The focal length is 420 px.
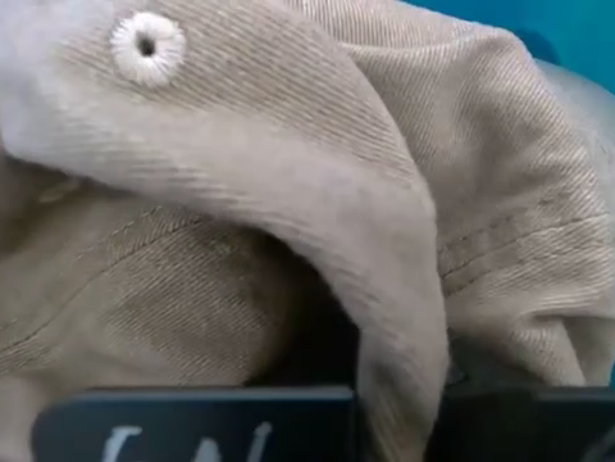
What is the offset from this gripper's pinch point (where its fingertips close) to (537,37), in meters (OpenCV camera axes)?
(0.067, -0.091, 0.038)

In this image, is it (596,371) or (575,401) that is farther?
(596,371)

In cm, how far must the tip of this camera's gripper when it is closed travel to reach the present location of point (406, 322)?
4.7

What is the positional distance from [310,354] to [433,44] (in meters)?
0.062

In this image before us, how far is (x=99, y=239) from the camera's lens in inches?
3.17

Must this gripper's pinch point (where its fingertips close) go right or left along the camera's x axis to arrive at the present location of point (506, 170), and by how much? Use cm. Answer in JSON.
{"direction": "right", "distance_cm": 2.2}

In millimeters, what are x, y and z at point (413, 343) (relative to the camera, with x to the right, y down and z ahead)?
(16, 17, 61)

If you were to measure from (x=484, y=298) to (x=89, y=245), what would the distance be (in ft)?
0.255

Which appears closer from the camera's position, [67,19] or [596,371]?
[67,19]

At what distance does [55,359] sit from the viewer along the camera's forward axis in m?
0.085

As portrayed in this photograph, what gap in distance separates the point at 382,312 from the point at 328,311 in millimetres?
26

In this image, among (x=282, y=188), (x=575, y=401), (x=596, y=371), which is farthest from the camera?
(x=596, y=371)

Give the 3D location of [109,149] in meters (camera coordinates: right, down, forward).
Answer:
(-0.028, -0.012, 0.061)

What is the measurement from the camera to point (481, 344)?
79 millimetres

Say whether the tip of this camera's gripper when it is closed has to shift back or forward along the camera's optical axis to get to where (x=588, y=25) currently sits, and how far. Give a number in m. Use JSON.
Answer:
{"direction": "forward", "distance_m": 0.029}

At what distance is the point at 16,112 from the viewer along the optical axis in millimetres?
67

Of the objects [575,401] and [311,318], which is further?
[311,318]

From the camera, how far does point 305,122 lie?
0.212 ft

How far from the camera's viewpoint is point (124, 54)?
6.1 centimetres

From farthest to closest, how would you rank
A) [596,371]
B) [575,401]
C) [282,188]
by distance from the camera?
[596,371]
[282,188]
[575,401]

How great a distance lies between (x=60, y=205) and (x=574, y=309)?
100 millimetres

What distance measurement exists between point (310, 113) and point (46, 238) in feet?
0.191

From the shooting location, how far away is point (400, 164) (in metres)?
0.066

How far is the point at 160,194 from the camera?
6.2cm

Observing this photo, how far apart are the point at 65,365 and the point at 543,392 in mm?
86

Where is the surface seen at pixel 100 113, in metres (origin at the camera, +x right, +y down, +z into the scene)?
(-0.029, -0.017, 0.061)

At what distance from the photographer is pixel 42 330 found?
3.35 inches
